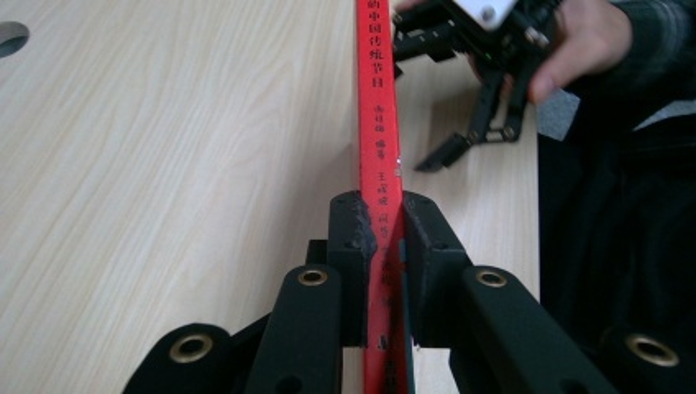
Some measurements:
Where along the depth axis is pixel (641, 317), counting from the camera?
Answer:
around 27.4cm
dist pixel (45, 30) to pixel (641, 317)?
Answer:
around 59.1cm
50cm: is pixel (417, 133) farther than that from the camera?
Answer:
nope
